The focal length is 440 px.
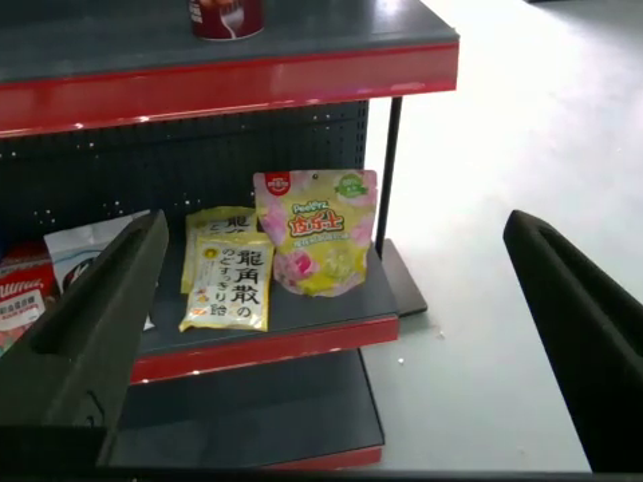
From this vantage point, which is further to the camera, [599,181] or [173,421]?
[599,181]

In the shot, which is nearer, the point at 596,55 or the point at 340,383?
the point at 340,383

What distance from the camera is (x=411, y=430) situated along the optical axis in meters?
1.12

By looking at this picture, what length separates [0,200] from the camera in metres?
0.74

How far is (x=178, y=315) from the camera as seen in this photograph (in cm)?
67.7

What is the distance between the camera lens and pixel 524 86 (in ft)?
7.47

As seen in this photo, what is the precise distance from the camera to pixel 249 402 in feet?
3.31

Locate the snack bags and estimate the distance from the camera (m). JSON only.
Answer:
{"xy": [315, 228], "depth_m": 0.643}

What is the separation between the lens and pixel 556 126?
2.05m

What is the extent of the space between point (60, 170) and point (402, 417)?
3.139 ft

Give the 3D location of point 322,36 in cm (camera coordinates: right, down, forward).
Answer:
(0.1, -17.6, 38.2)

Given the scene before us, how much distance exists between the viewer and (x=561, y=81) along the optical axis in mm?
2309

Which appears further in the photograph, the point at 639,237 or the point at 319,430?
the point at 639,237

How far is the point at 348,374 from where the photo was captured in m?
1.07

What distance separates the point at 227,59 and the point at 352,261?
0.40m

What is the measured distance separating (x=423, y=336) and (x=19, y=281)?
3.367 ft

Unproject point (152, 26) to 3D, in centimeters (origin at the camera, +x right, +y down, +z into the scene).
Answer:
(-16.1, -20.4, 41.5)

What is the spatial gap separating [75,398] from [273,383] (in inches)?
40.16
